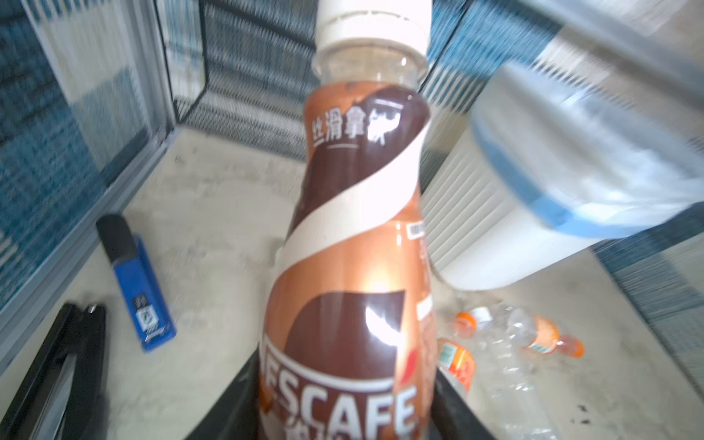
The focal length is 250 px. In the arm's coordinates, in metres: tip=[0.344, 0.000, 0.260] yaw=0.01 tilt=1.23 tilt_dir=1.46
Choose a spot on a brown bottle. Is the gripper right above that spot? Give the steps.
Brown bottle: at (348, 347)
Spot straight below the gripper: (336, 354)
Gap right in the picture ≈ -0.010 m, after correcting for the viewing angle (in raw pixels, the point is right of the landing spot)
Gap up in the picture ≈ -0.009 m, after correcting for the viewing angle (in raw pixels, the point is above the landing spot)
Picture right, in the arm's axes = (cos(yaw), sin(yaw)) = (cos(0.01), sin(0.01)) = (1.000, 0.010)
Picture up, in the arm's axes = (-sin(yaw), cos(yaw)) = (-0.010, 1.000)
Move = gap right × picture right + gap up × picture up = -0.010 × (1.000, 0.010) + (-0.009) × (-0.010, 1.000) = (-0.010, -0.009) m
Target = tip + move = (0.344, 0.000) + (-0.010, -0.009) = (0.334, -0.009) m
Length of the move = √((-0.010)² + (-0.009)²) = 0.013 m
Lined up (within 0.02 m)? 0.013 < 0.02, so yes
